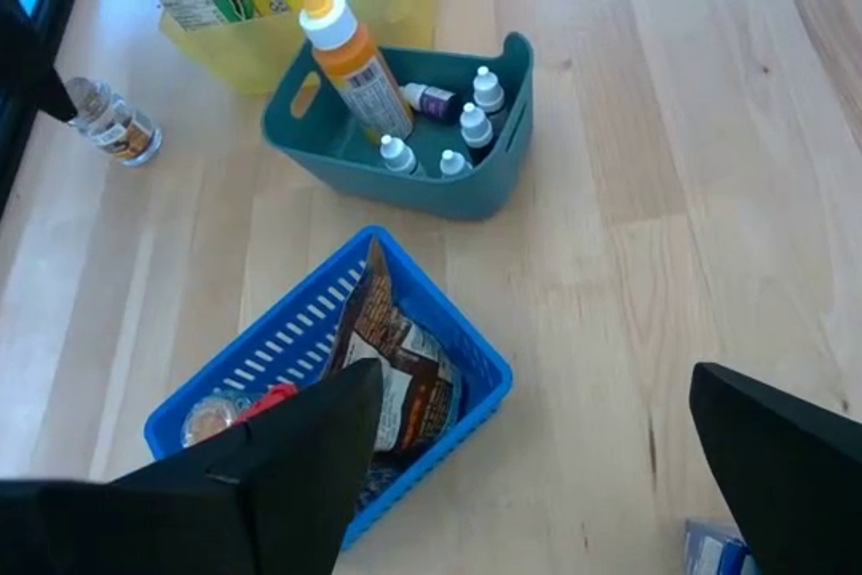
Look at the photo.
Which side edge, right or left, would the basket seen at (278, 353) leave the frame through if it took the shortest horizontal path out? Left.
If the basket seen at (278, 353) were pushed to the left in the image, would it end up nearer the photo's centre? No.
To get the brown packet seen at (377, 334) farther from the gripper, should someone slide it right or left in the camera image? Left.
